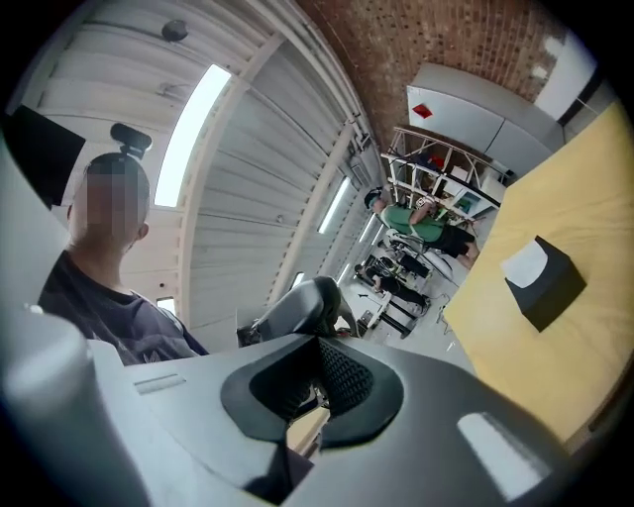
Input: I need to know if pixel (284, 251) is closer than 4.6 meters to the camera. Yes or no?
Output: Yes.
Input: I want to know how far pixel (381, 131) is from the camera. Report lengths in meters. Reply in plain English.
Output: Estimated at 2.23 meters.
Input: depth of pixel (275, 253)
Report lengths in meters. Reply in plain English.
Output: That's 2.83 meters.
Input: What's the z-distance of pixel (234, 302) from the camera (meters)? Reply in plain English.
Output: Roughly 2.58 meters.
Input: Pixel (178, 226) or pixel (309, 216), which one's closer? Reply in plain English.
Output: Looks like pixel (178, 226).
